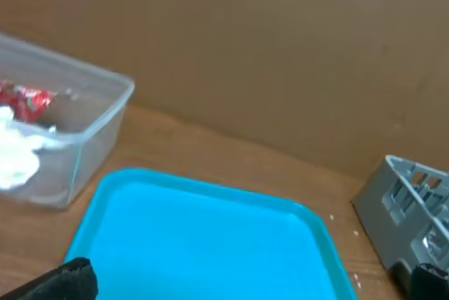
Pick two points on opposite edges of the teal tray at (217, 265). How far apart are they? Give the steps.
Physical size ≈ 30.2 cm
Edges: (67, 255), (336, 255)
Size in the image = 336 - 67 = 269 px
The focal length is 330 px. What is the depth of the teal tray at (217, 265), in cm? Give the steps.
Depth = focal length * physical size / size in the image = 330 * 30.2 / 269 = 37.0 cm
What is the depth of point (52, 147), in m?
0.299
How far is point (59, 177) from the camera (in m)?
0.327
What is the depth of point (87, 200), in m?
0.371
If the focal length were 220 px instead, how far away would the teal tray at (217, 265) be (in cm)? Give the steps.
Depth = focal length * physical size / size in the image = 220 * 30.2 / 269 = 24.7 cm
